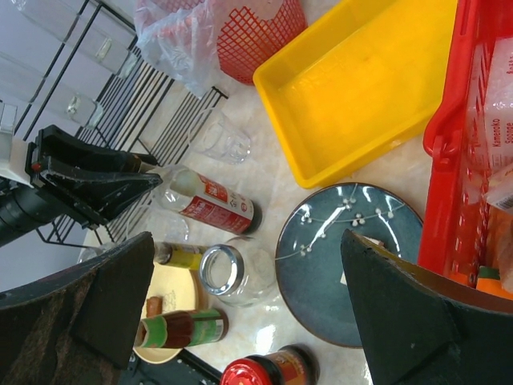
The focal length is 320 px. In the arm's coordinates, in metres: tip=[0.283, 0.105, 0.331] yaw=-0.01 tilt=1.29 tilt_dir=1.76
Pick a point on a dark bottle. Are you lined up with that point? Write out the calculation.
Dark bottle: at (175, 329)
Going straight down, the gripper lands at: (387, 283)
Gap right in the picture ≈ -0.267 m
Gap up in the picture ≈ -0.059 m
Picture right, in the arm's axes = (cos(yaw), sin(yaw)) = (cos(-0.01), sin(-0.01)) = (1.000, -0.010)
Picture up, in the arm's axes = (-sin(yaw), cos(yaw)) = (0.010, 1.000)
Move = gap right × picture right + gap up × picture up = -0.267 × (1.000, -0.010) + (-0.059) × (0.010, 1.000) = (-0.268, -0.056) m
Target = tip + move = (0.283, 0.105) + (-0.268, -0.056) = (0.015, 0.049) m
Distance to move = √((-0.268)² + (-0.056)²) = 0.274 m
Lined up (within 0.02 m)? 0.274 ≥ 0.02, so no
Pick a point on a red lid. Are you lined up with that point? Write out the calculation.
Red lid: at (243, 372)
Going straight down, the gripper lands at: (387, 283)
Gap right in the picture ≈ -0.132 m
Gap up in the picture ≈ -0.095 m
Picture right, in the arm's axes = (cos(yaw), sin(yaw)) = (cos(-0.01), sin(-0.01)) = (1.000, -0.010)
Picture up, in the arm's axes = (-sin(yaw), cos(yaw)) = (0.010, 1.000)
Move = gap right × picture right + gap up × picture up = -0.132 × (1.000, -0.010) + (-0.095) × (0.010, 1.000) = (-0.133, -0.094) m
Target = tip + move = (0.283, 0.105) + (-0.133, -0.094) = (0.150, 0.011) m
Distance to move = √((-0.133)² + (-0.094)²) = 0.163 m
Lined up (within 0.02 m)? 0.163 ≥ 0.02, so no
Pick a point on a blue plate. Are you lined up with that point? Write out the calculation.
Blue plate: at (309, 258)
Going straight down, the gripper lands at: (387, 283)
Gap right in the picture ≈ -0.103 m
Gap up in the picture ≈ 0.039 m
Picture right, in the arm's axes = (cos(yaw), sin(yaw)) = (cos(-0.01), sin(-0.01)) = (1.000, -0.010)
Picture up, in the arm's axes = (-sin(yaw), cos(yaw)) = (0.010, 1.000)
Move = gap right × picture right + gap up × picture up = -0.103 × (1.000, -0.010) + 0.039 × (0.010, 1.000) = (-0.103, 0.040) m
Target = tip + move = (0.283, 0.105) + (-0.103, 0.040) = (0.180, 0.145) m
Distance to move = √((-0.103)² + 0.040²) = 0.110 m
Lined up (within 0.02 m)? 0.110 ≥ 0.02, so no
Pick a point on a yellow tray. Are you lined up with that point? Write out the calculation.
Yellow tray: at (353, 88)
Going straight down, the gripper lands at: (387, 283)
Gap right in the picture ≈ -0.009 m
Gap up in the picture ≈ 0.299 m
Picture right, in the arm's axes = (cos(yaw), sin(yaw)) = (cos(-0.01), sin(-0.01)) = (1.000, -0.010)
Picture up, in the arm's axes = (-sin(yaw), cos(yaw)) = (0.010, 1.000)
Move = gap right × picture right + gap up × picture up = -0.009 × (1.000, -0.010) + 0.299 × (0.010, 1.000) = (-0.006, 0.299) m
Target = tip + move = (0.283, 0.105) + (-0.006, 0.299) = (0.277, 0.404) m
Distance to move = √((-0.006)² + 0.299²) = 0.299 m
Lined up (within 0.02 m)? 0.299 ≥ 0.02, so no
